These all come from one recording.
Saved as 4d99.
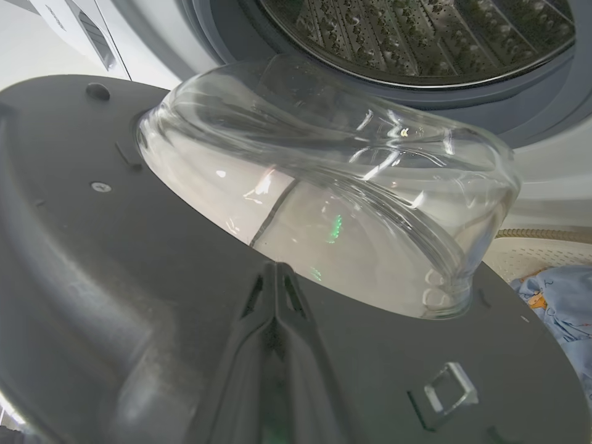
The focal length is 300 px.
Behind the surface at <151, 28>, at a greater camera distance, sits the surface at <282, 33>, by 8 centimeters.
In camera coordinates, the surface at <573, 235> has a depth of 37 centimeters.
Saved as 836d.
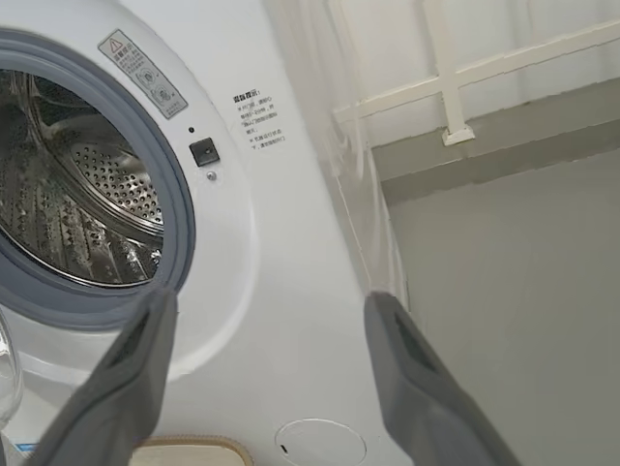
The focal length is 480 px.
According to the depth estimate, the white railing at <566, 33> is 97 centimeters from the camera.
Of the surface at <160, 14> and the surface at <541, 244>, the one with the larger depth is the surface at <541, 244>.
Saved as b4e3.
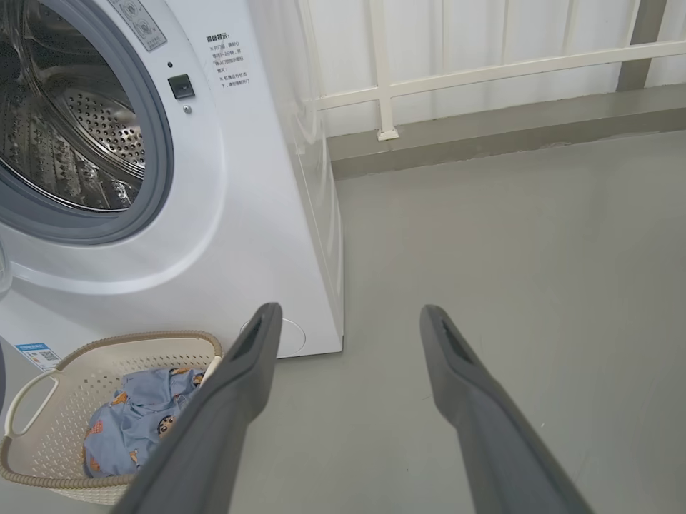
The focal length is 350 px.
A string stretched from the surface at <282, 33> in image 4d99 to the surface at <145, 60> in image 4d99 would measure 16 centimeters.
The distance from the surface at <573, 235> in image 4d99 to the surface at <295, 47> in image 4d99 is 39 centimeters.
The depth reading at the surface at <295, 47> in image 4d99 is 36 centimeters.
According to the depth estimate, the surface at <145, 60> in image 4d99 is 30 centimeters from the camera.
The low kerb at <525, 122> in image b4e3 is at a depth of 103 centimeters.
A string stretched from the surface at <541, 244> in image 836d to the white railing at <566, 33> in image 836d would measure 45 centimeters.
